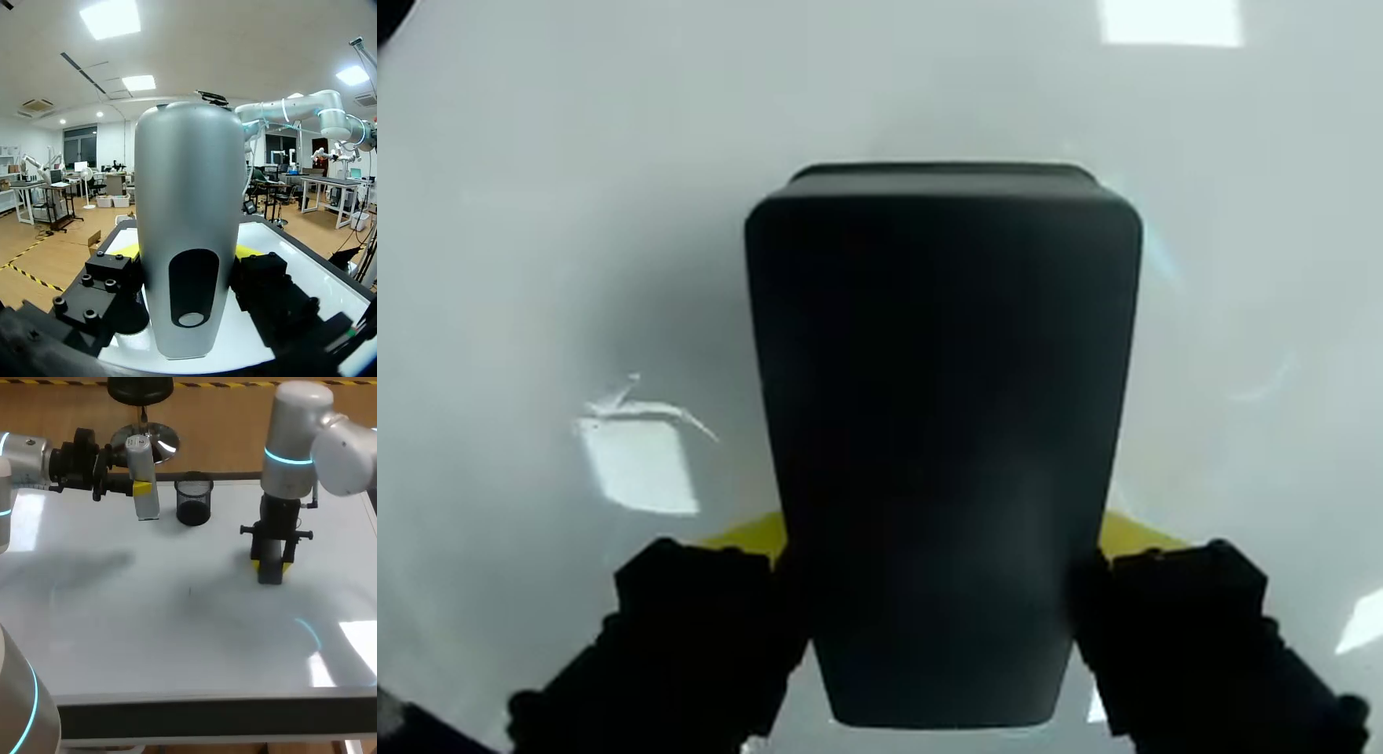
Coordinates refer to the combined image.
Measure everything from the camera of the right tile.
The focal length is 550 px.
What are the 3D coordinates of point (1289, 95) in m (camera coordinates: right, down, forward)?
(0.079, -0.052, 0.074)

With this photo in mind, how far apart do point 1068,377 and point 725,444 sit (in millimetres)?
77

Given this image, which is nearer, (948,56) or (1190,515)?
(948,56)

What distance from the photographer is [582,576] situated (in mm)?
144

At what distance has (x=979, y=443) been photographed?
7.5 cm

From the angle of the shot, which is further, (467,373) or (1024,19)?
(467,373)

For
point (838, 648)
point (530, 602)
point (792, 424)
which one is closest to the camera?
point (792, 424)

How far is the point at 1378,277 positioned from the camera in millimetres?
84

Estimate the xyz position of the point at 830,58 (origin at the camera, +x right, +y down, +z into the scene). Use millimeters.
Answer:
(-10, -55, 86)

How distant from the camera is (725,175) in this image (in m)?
0.096

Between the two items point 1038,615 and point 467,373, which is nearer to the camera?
point 1038,615

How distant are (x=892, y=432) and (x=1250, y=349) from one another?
3.00 inches

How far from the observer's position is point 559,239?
0.105 meters

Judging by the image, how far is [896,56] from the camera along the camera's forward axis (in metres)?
0.084

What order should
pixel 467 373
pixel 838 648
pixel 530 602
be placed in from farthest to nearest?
pixel 530 602 → pixel 467 373 → pixel 838 648

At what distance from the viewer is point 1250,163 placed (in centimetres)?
8.1

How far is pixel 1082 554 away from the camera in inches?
3.31

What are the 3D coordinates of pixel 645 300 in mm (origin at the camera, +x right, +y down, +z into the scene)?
(-49, -15, 107)

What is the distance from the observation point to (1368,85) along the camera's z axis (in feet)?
0.226

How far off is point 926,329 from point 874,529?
3.4cm

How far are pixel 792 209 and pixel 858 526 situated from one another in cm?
4.8

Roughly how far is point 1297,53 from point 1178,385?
0.073 metres

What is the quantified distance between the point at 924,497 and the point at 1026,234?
0.040 meters
